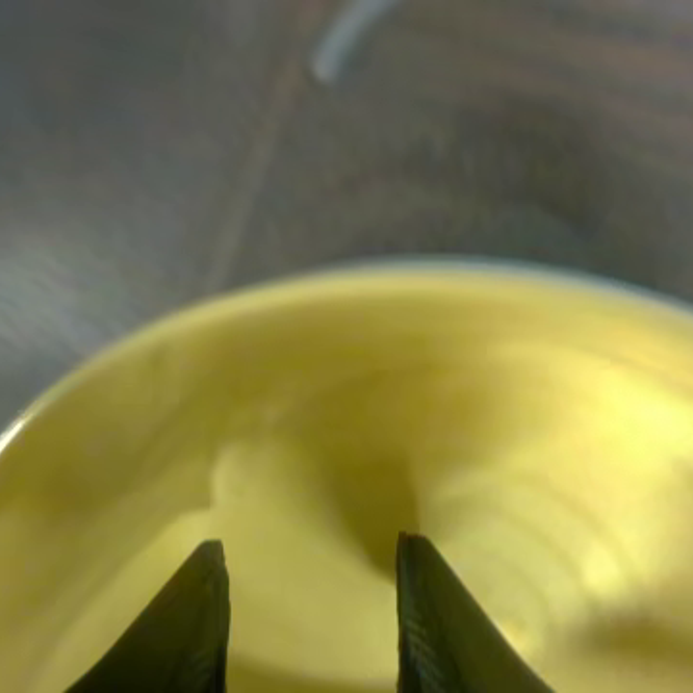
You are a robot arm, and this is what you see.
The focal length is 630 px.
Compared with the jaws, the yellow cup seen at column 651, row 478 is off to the right.
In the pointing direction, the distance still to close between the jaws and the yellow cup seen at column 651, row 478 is 8 millimeters.
